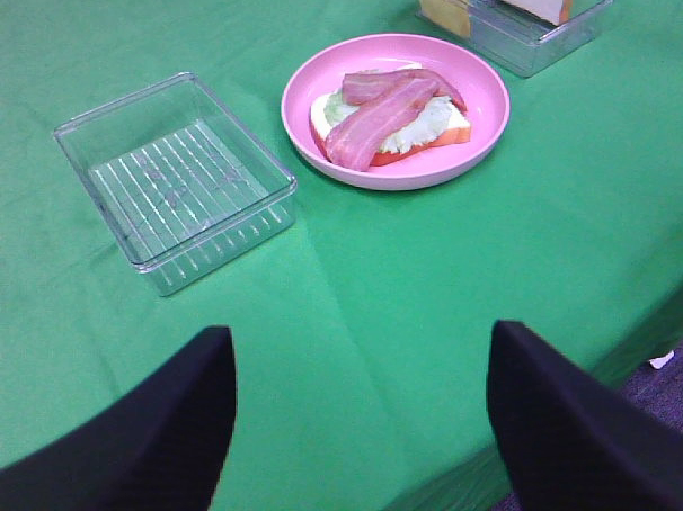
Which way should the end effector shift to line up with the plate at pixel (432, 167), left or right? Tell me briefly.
Going by the photo, right.
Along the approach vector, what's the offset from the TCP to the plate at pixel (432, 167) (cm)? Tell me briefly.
Roughly 37.3 cm.
